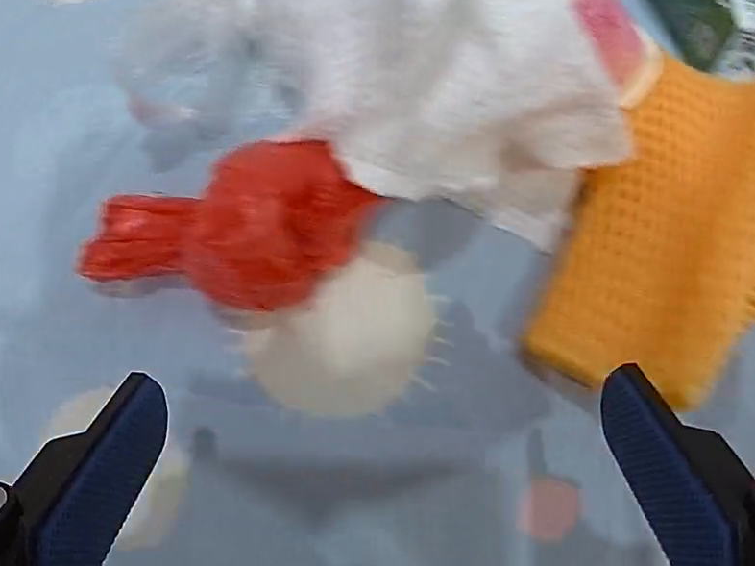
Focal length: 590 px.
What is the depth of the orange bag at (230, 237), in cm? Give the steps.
Real span ≈ 3.8 cm
Opposite edges: (209, 183), (259, 310)
Apparent span = √((259 − 209)² + (310 − 183)²) = 136 px
Depth = focal length × real span / apparent span = 590 × 3.8 / 136 = 16.5 cm
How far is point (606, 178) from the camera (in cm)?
18.6
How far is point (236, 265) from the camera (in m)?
0.15
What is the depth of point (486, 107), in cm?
15.1
